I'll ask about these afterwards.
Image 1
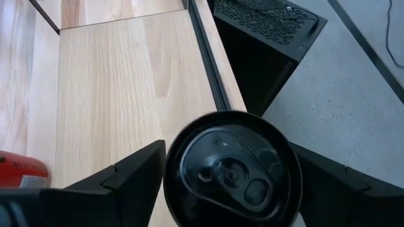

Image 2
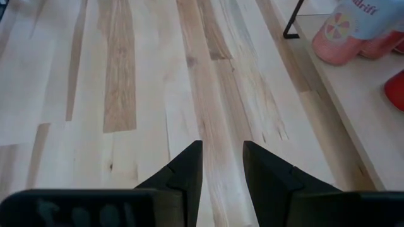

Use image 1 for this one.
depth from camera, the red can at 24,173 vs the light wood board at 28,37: closer
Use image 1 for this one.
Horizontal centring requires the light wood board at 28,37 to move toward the right.
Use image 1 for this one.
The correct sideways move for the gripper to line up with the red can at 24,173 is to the left.
